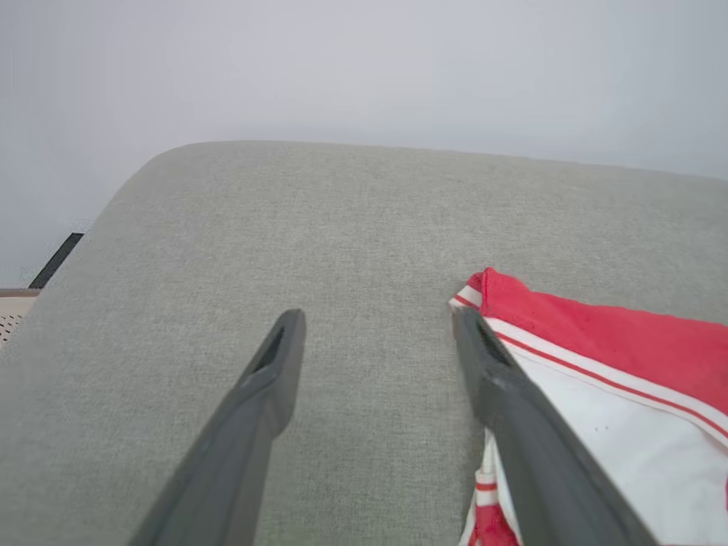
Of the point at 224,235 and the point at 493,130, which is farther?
the point at 493,130

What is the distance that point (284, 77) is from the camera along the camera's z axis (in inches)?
21.70

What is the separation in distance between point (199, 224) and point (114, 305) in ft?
0.32

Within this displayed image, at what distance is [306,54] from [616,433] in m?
0.56

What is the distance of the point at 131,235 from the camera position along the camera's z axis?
339mm

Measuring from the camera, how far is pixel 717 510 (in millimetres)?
181

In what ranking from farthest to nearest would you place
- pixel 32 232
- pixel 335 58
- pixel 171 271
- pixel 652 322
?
pixel 32 232 → pixel 335 58 → pixel 171 271 → pixel 652 322

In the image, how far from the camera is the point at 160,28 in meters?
0.51

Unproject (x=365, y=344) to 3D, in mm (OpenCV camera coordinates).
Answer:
(2, 47, 249)

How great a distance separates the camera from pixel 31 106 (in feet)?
2.03

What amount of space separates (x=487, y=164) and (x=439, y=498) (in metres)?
0.34

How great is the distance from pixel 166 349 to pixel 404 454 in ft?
0.54

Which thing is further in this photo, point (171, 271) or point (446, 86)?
point (446, 86)

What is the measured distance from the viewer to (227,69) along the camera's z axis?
0.55 metres

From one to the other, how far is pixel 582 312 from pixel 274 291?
0.711 feet

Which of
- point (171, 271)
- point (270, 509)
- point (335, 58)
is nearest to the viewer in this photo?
point (270, 509)

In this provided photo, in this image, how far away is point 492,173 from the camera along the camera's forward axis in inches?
15.47

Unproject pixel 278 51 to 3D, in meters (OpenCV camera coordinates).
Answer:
(-0.120, -0.313, 0.523)

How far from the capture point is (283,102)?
581 millimetres

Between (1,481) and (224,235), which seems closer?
(1,481)

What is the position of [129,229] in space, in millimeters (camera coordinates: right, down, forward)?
(-211, -39, 344)

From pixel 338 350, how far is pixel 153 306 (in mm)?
142

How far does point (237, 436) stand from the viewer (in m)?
0.07
